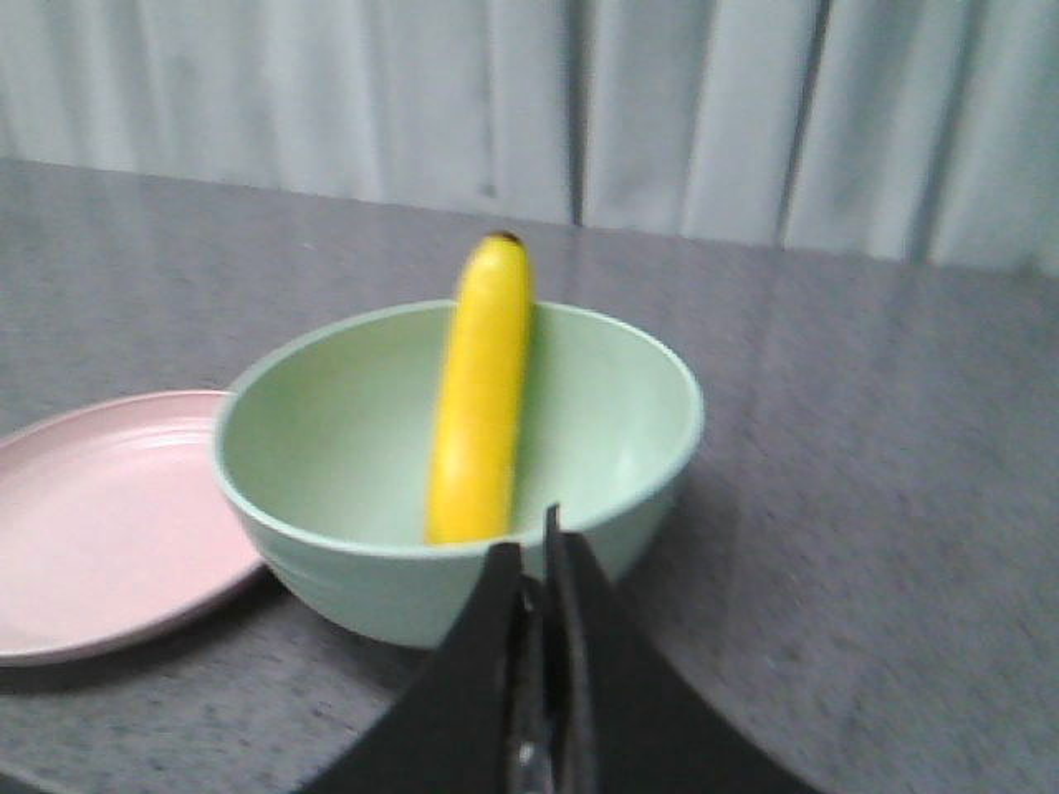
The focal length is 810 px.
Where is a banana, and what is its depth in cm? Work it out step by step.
Position in the image: (483, 376)
Edge pixels: (441, 384), (521, 393)
Span in the image = √((521 − 441)² + (393 − 384)²) = 81 px
Physical span ≈ 3.8 cm
Depth = focal length × physical span ÷ span in the image = 810 × 3.8 ÷ 81 = 38.0 cm
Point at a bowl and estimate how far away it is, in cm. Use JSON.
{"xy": [325, 425], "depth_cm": 39.4}
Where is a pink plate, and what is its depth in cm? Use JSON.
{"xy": [123, 541], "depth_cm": 40.8}
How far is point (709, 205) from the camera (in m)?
0.758
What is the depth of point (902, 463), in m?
0.455
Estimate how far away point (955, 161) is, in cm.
67.4
